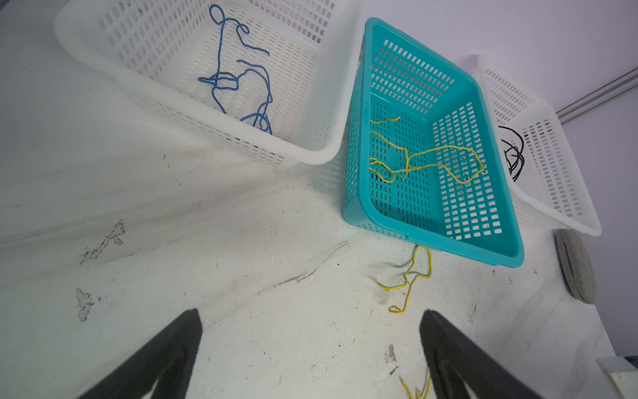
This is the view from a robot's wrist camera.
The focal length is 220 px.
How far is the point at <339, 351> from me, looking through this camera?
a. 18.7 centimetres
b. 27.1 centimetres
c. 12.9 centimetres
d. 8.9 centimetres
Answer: b
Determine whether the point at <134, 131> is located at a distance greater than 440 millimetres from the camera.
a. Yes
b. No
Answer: b
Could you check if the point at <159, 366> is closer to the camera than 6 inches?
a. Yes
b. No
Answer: a
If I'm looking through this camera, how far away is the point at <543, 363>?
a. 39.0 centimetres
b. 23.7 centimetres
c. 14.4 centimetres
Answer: a
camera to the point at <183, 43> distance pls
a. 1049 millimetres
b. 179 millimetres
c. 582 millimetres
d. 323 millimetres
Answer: d
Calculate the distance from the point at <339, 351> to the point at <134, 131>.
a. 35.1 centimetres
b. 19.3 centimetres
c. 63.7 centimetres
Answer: a
